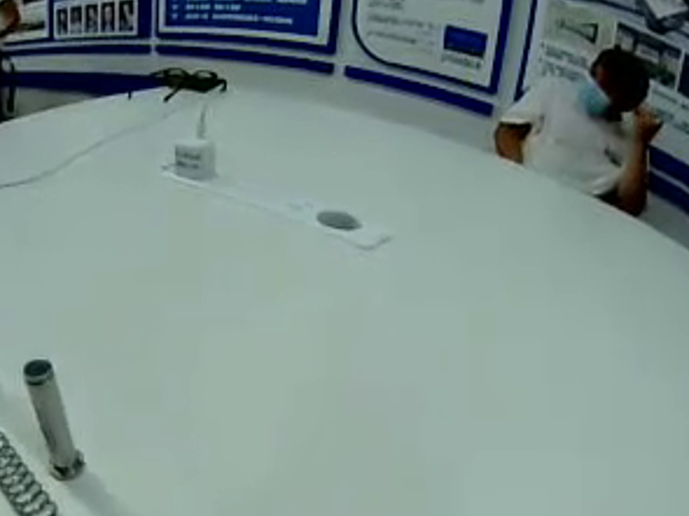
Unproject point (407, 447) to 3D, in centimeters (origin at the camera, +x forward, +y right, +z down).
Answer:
(22.3, 3.3, 8.9)

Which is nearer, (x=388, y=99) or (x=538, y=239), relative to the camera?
(x=538, y=239)

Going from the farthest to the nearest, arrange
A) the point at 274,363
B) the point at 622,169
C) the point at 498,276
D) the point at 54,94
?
the point at 54,94
the point at 622,169
the point at 498,276
the point at 274,363

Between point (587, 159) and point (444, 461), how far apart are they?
1584 millimetres

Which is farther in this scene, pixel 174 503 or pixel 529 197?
pixel 529 197

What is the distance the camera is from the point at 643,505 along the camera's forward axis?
216 millimetres

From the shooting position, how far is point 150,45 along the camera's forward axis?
2725 millimetres

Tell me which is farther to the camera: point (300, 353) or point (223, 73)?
point (223, 73)

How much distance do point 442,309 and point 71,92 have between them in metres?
3.835

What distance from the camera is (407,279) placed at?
379mm

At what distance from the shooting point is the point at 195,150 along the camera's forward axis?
0.475 m

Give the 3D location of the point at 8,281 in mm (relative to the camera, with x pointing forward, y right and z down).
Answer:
(284, -230, 6)

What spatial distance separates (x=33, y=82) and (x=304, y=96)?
2.689 meters

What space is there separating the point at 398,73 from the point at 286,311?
2037 millimetres

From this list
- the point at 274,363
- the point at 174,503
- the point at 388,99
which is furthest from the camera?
the point at 388,99

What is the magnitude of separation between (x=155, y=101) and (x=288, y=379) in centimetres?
81.1

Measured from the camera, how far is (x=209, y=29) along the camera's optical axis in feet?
8.149

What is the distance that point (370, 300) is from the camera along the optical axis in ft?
1.108

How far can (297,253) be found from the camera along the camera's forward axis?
38.1cm

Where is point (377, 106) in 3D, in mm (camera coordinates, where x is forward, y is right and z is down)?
(2237, 173, -712)

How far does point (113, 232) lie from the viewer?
36.8 centimetres

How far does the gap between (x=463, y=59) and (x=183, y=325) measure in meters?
2.008

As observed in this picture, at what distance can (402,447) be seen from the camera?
22.4cm
